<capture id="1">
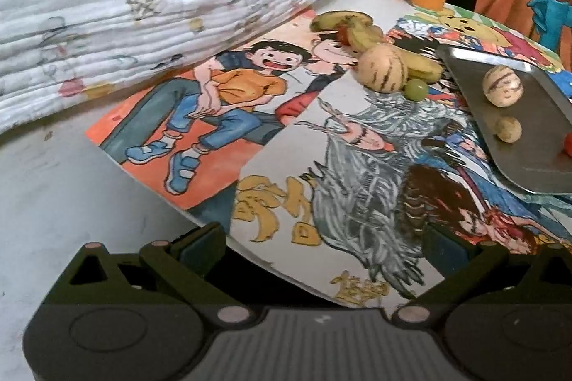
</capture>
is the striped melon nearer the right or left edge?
right
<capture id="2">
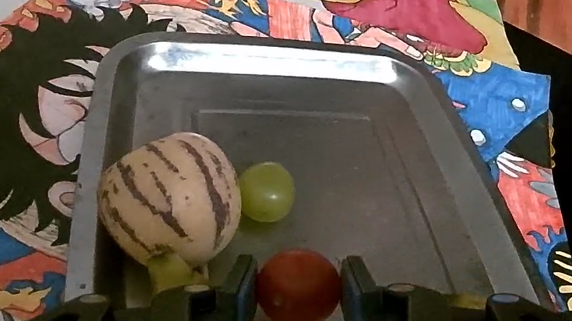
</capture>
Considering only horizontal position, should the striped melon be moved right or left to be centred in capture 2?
right
